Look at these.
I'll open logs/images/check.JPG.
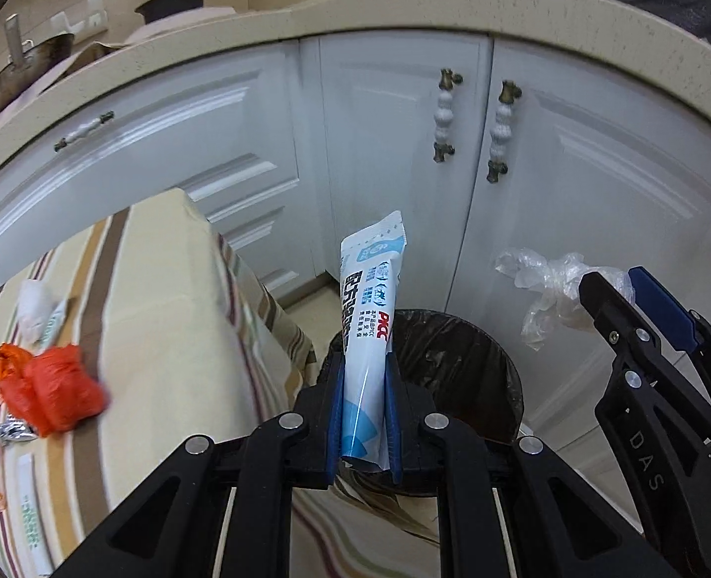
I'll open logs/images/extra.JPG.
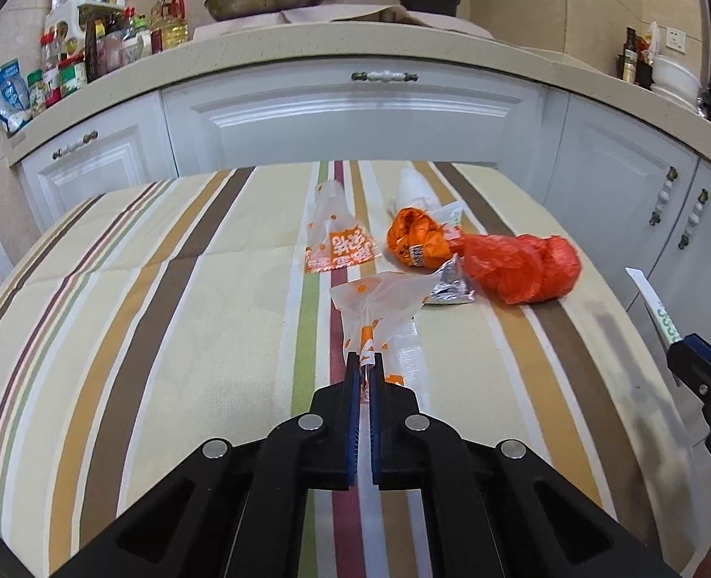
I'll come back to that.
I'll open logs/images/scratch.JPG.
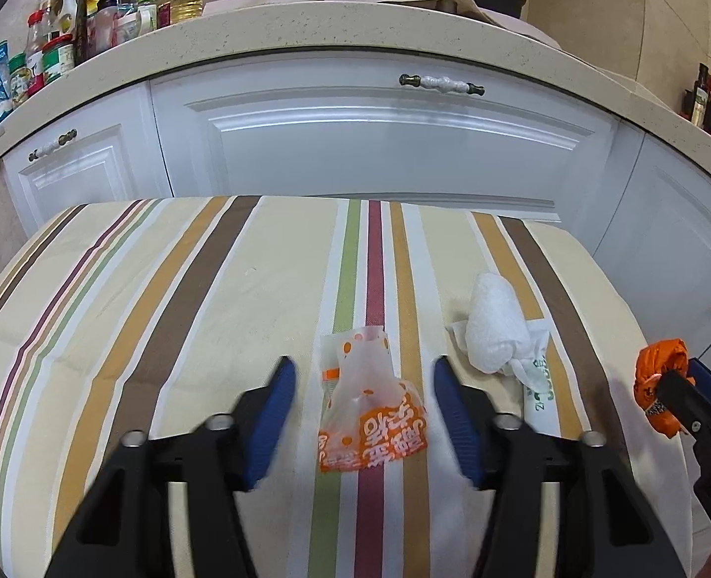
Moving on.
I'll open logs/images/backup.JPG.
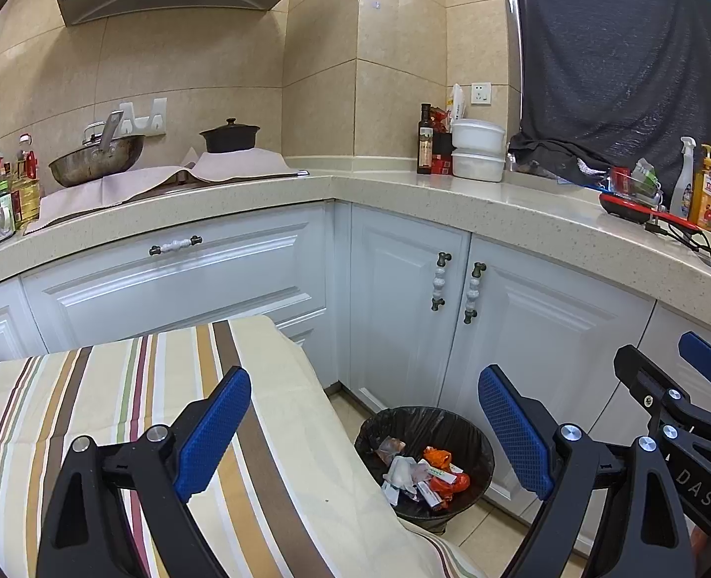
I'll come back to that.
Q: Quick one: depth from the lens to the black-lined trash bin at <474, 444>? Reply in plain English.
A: Depth: 55.0cm.
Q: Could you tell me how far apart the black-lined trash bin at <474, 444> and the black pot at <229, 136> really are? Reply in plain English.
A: Straight line: 101.6cm.
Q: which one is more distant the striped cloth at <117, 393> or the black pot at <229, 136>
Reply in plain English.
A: That would be the black pot.
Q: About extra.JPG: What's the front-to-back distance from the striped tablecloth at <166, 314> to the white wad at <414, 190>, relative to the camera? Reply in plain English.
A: 6.2cm behind.
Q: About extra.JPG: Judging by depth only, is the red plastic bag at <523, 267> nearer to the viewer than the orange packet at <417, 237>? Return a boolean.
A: True
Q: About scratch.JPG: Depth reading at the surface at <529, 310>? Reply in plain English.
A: Close to 20.4cm.
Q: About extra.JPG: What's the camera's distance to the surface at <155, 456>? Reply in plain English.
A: It's about 12.0cm away.
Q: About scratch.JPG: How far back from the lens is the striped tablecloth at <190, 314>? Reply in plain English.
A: The camera is 19.3cm from the striped tablecloth at <190, 314>.
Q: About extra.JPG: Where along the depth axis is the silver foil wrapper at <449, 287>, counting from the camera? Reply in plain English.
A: The silver foil wrapper at <449, 287> sits about 19.4cm away.
